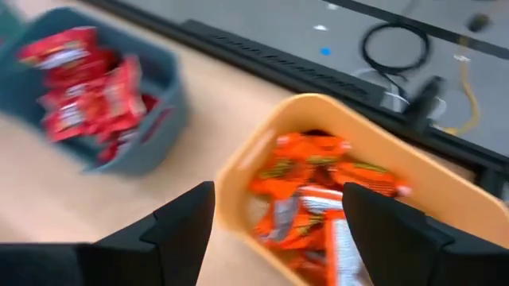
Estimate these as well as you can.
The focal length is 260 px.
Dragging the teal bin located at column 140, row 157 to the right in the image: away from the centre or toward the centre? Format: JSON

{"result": "toward the centre"}

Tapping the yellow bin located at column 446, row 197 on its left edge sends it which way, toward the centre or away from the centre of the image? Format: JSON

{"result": "away from the centre"}

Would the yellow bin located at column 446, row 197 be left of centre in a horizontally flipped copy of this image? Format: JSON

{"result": "yes"}

